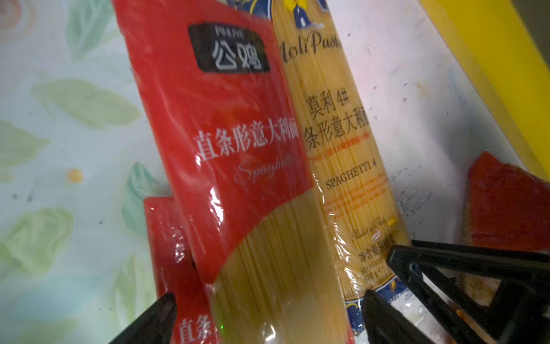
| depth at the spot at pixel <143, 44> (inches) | 3.1 |
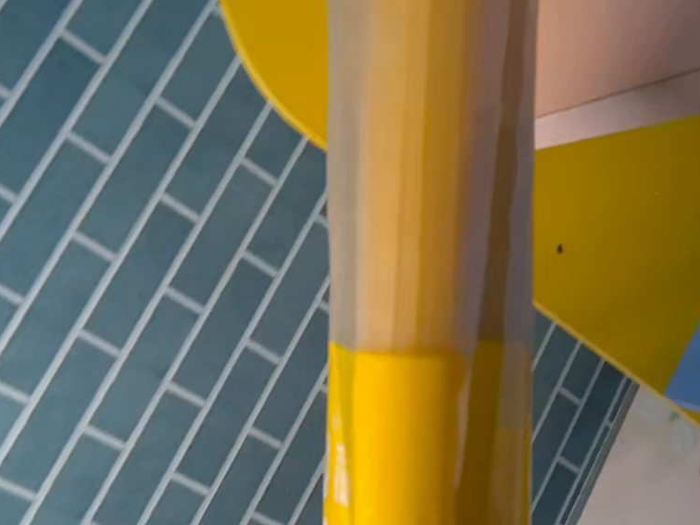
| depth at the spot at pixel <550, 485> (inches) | 26.7 |
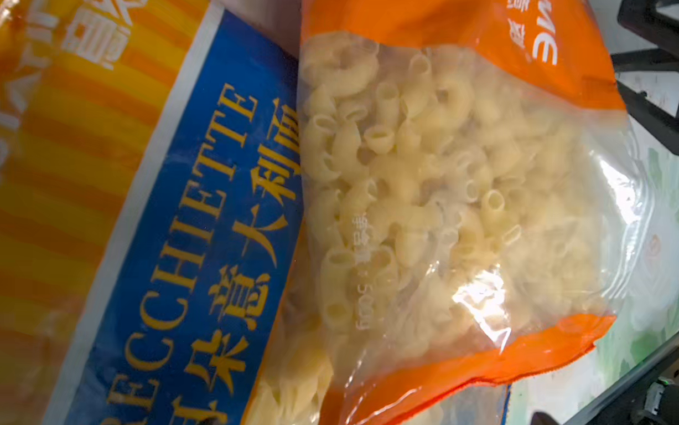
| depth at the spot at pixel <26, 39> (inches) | 4.3 |
